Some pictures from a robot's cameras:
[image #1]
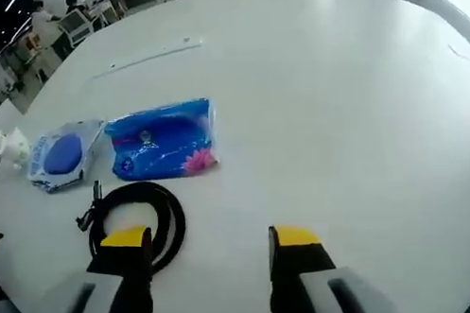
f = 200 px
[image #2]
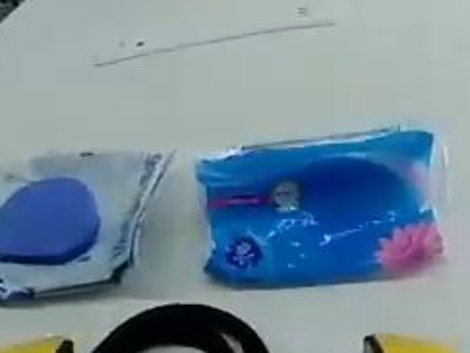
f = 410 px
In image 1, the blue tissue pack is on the left.
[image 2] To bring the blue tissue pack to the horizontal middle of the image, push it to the left.
